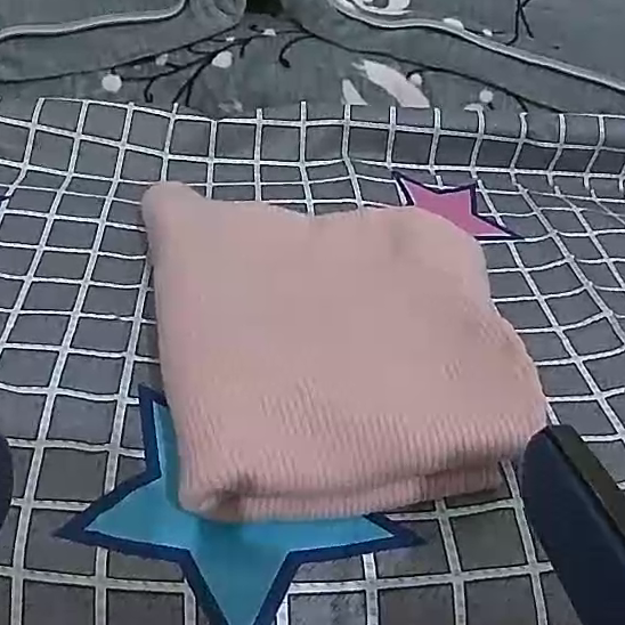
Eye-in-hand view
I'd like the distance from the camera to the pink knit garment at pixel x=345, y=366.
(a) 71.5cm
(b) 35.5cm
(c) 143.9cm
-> (b) 35.5cm
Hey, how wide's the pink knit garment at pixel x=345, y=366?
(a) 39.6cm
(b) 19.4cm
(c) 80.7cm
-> (b) 19.4cm
